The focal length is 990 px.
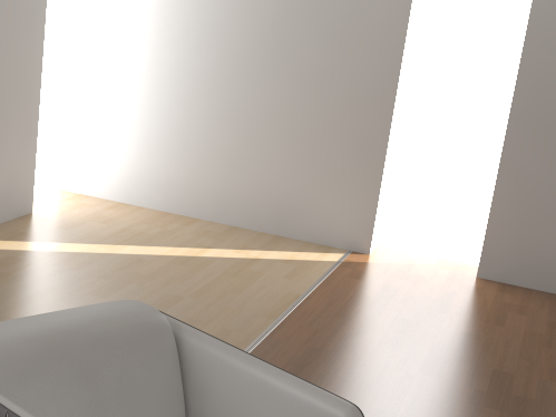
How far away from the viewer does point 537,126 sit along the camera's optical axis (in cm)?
605

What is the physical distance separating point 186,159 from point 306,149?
0.86 meters

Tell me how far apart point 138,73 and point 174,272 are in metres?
1.80

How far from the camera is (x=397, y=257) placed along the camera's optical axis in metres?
6.54

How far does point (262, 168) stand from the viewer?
661cm

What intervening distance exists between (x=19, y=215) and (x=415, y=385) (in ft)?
9.82

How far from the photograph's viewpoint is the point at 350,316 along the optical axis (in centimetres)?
522

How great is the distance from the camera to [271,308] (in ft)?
17.0

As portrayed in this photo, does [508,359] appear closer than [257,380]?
No

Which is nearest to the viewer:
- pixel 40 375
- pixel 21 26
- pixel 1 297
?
pixel 40 375

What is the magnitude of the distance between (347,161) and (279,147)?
0.46 meters

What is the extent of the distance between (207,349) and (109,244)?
325cm

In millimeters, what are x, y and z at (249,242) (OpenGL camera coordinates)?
(-188, -221, -6388)

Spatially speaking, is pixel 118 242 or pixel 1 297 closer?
pixel 1 297

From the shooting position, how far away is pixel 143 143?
6832 mm

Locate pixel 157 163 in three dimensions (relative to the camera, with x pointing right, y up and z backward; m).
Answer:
(-0.83, 0.31, -6.83)

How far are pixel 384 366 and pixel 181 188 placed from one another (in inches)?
105

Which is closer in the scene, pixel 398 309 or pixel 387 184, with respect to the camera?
pixel 398 309

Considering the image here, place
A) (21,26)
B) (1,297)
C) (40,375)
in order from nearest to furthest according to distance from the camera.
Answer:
(40,375)
(1,297)
(21,26)

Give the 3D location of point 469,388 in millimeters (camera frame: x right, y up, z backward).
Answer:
(868, -816, -4457)

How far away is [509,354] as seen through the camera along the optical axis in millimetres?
4984

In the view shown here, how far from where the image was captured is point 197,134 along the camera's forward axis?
6.70 m

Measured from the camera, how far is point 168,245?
6.06 meters
